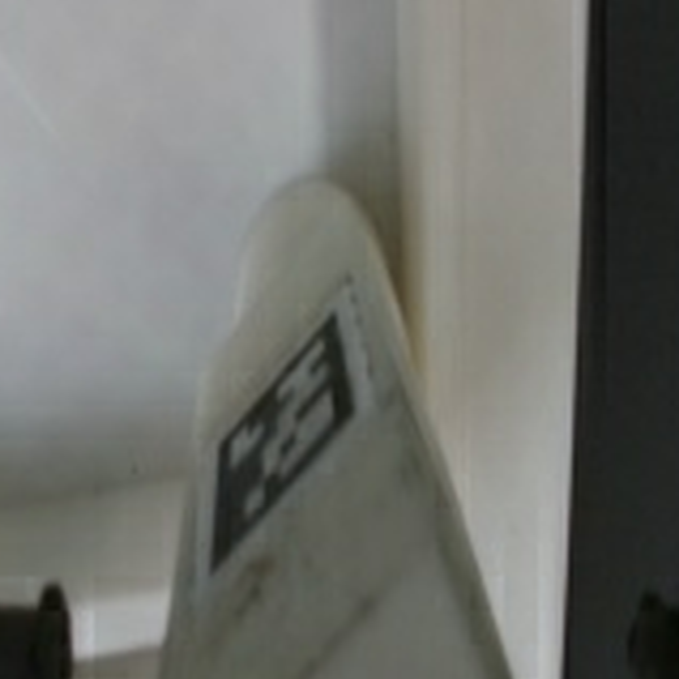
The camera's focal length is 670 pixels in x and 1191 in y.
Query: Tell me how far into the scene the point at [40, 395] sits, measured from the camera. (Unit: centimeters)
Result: 13.9
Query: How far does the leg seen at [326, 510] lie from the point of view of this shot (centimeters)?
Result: 6.9
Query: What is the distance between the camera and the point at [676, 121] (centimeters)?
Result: 14.5
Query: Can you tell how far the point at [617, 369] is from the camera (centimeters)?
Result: 15.5
